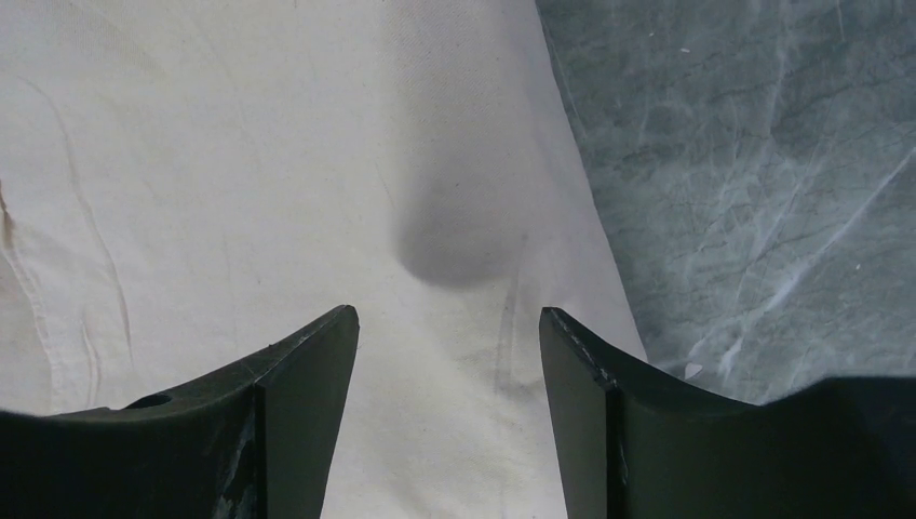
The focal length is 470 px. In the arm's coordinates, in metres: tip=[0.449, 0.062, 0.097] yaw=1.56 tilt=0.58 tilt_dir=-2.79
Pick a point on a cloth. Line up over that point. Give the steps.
Cloth: pixel (281, 159)
Where the gripper would land: (496, 240)
Error right in the picture ≈ -0.086 m
Error up in the picture ≈ 0.041 m
Picture right, in the arm's axes = (cos(yaw), sin(yaw)) = (cos(1.56), sin(1.56)) = (0.011, 1.000)
Picture up, in the arm's axes = (-sin(yaw), cos(yaw)) = (-1.000, 0.011)
Move = error right * picture right + error up * picture up = -0.086 * (0.011, 1.000) + 0.041 * (-1.000, 0.011) = (-0.042, -0.086) m
Target = tip + move = (0.449, 0.062) + (-0.042, -0.086) = (0.407, -0.024) m
Distance to move = sqrt((-0.042)^2 + (-0.086)^2) = 0.096 m
Already lined up (within 0.02 m)? 0.096 >= 0.02, so no
